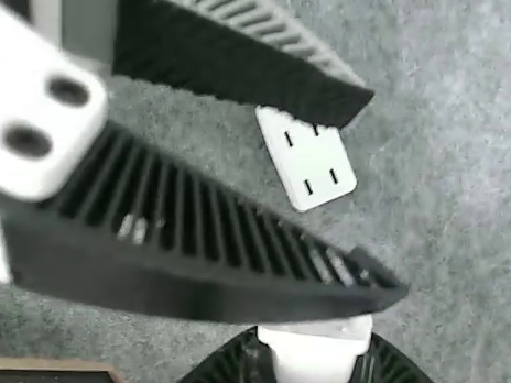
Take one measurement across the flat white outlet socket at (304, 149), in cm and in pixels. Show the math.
Actual span ~ 3.3 cm
Edges: (274, 162), (339, 136)
Span in pixels = sqrt((339 - 274)**2 + (162 - 136)**2) = 70 px
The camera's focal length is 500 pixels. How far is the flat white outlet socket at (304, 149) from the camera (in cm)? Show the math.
Distance from the camera = focal length * actual span / span in pixels = 500 * 3.3 / 70 = 23.6 cm
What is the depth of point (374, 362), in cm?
11.8
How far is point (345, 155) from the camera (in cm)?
23.8
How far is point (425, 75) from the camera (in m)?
0.241
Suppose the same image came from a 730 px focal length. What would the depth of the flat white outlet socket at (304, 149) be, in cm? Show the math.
Distance from the camera = focal length * actual span / span in pixels = 730 * 3.3 / 70 = 34.4 cm
